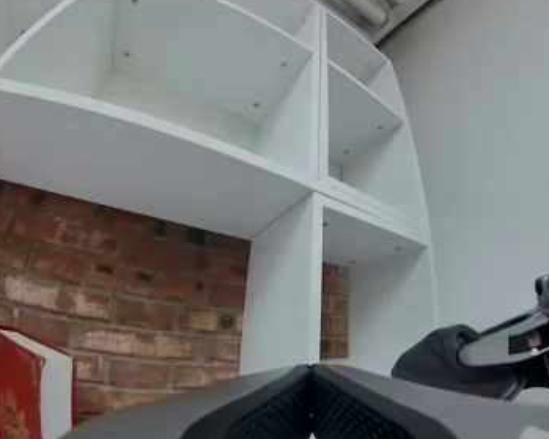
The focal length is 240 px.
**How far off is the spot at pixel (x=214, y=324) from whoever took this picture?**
0.473 m.

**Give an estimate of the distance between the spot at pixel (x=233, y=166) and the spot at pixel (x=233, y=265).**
0.314 m.

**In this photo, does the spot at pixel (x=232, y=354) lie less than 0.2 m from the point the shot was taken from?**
Nope.

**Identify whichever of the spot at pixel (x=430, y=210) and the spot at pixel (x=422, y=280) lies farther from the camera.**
The spot at pixel (x=430, y=210).

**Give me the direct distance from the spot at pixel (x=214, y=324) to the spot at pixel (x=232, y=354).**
0.076 m.

